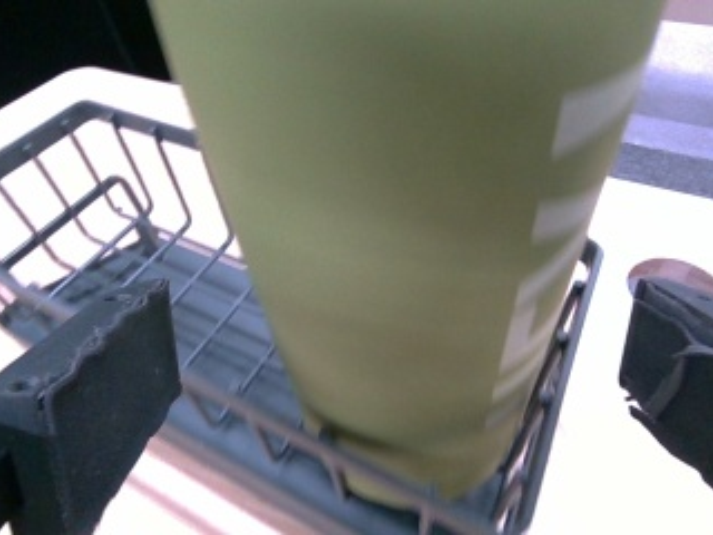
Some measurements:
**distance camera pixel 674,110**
Along the camera's viewing axis, pixel 674,110 is 55.7 inches out.

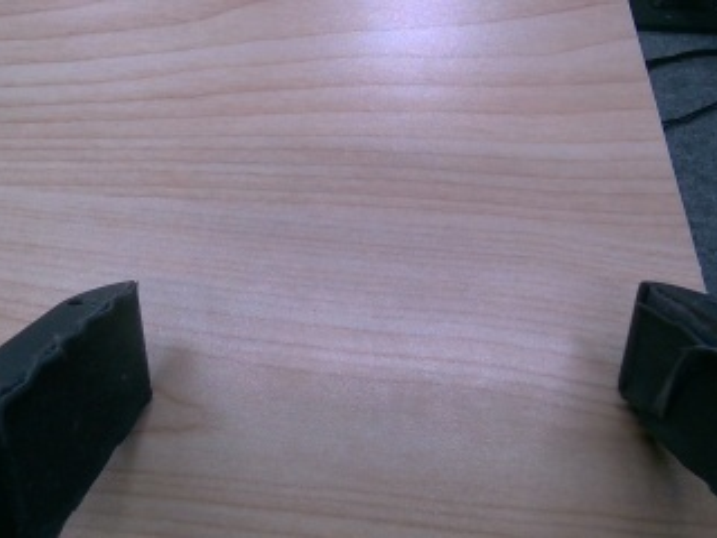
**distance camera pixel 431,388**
Along the camera's viewing axis, pixel 431,388 is 3.8 inches out.

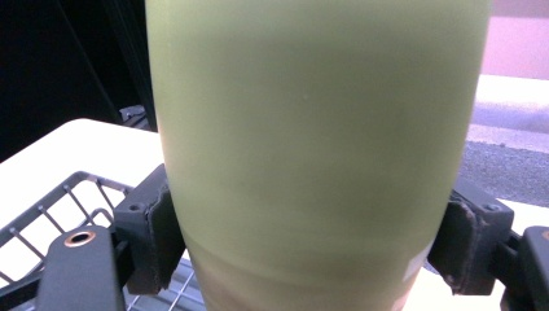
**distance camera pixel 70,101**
Along the camera's viewing axis, pixel 70,101 is 43.6 inches out.

